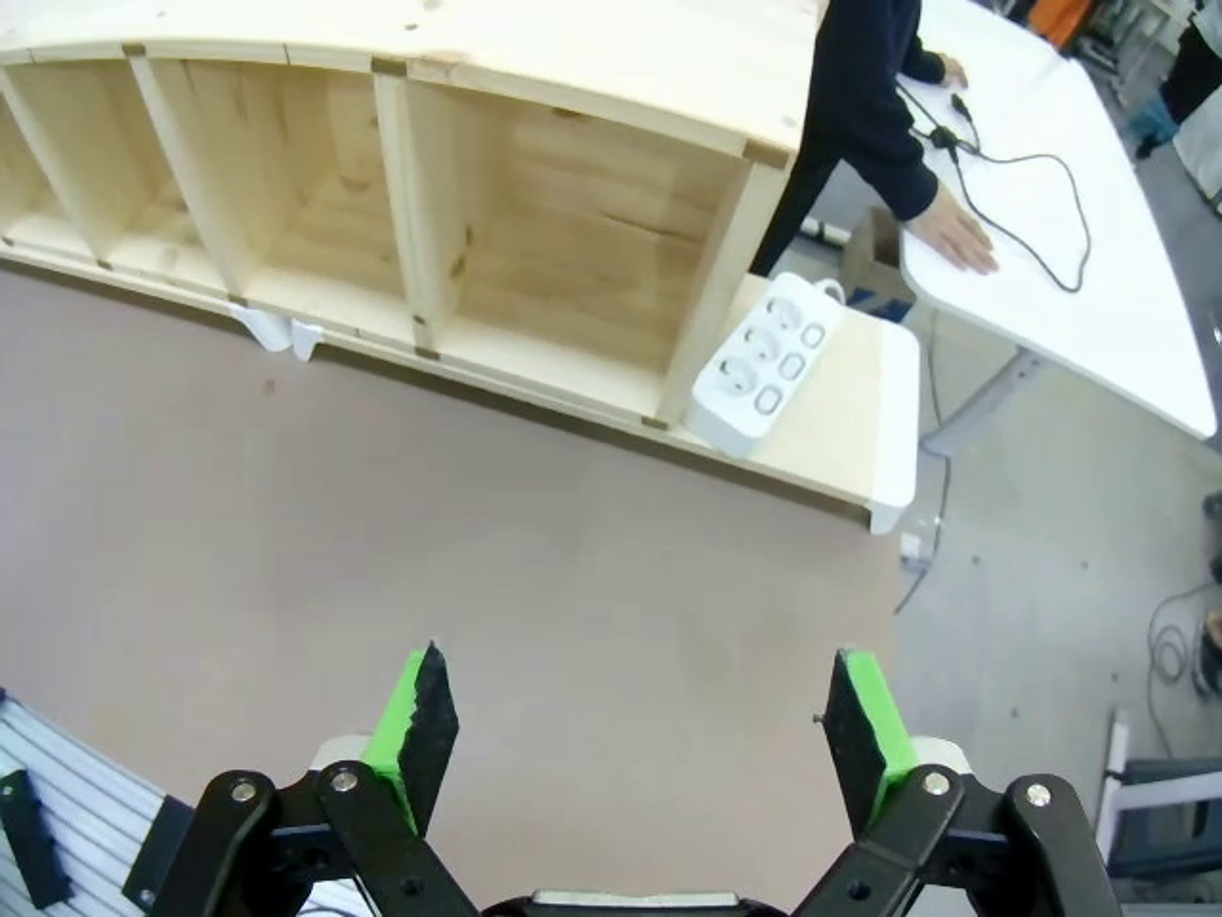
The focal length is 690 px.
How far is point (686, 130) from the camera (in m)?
0.30
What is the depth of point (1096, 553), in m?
1.74
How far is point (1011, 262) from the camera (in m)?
0.81
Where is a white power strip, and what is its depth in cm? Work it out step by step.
Position in the image: (745, 390)
Endpoints: (732, 336), (800, 382)
Size in the image = √((800 − 732)² + (382 − 336)²) = 82 px
True size ≈ 6.9 cm
Distance from the camera = focal length × true size ÷ size in the image = 690 × 6.9 ÷ 82 = 58.1 cm
